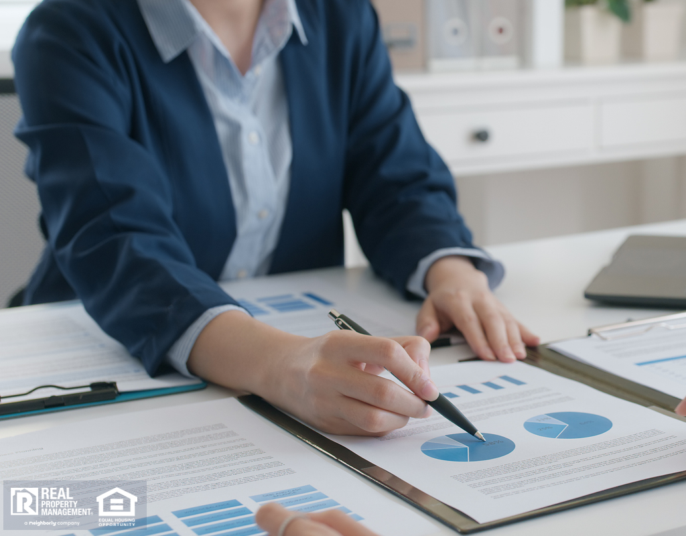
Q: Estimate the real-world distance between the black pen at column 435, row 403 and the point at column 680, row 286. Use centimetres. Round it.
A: 39 cm
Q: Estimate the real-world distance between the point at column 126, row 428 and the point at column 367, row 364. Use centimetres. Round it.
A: 19 cm
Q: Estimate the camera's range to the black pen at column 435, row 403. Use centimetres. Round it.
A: 86 cm
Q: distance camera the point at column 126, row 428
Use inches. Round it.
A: 35 in
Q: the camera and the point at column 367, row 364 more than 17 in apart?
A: Yes
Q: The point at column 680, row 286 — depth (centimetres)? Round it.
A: 115 cm
